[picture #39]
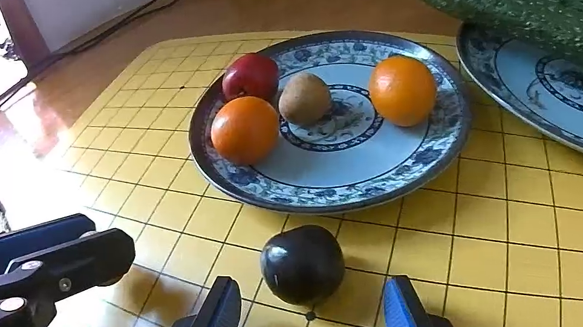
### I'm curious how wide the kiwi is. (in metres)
about 0.027 meters

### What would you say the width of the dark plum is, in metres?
about 0.028 meters

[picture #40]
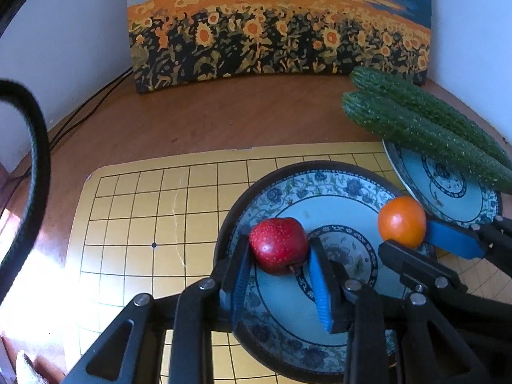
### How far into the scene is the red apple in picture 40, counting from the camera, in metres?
about 0.103 meters

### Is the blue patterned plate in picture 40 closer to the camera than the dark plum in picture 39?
no

